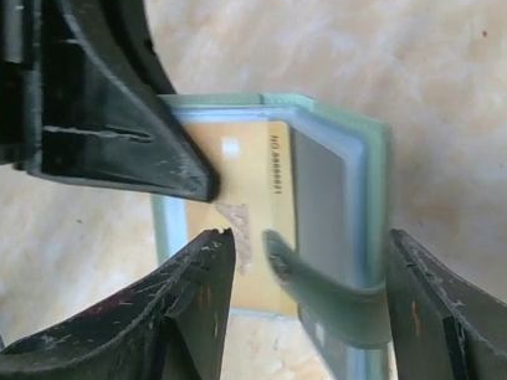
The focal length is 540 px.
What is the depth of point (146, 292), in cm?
9.7
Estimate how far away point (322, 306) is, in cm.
16.4
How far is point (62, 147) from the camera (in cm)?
24.0
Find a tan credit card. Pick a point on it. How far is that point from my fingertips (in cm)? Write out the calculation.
Where the fingertips would meet: pixel (305, 242), depth ~ 14.9 cm
Tan credit card: pixel (244, 148), depth ~ 23.1 cm
Forward = object depth - fingertip depth = 23.1 - 14.9 = 8.2 cm
Right of the fingertips ~ -2.8 cm
Down from the fingertips ~ -2.9 cm
Straight-line distance = sqrt(forward**2 + right**2 + down**2) = sqrt(8.2**2 + (-2.8)**2 + (-2.9)**2) = 9.1 cm
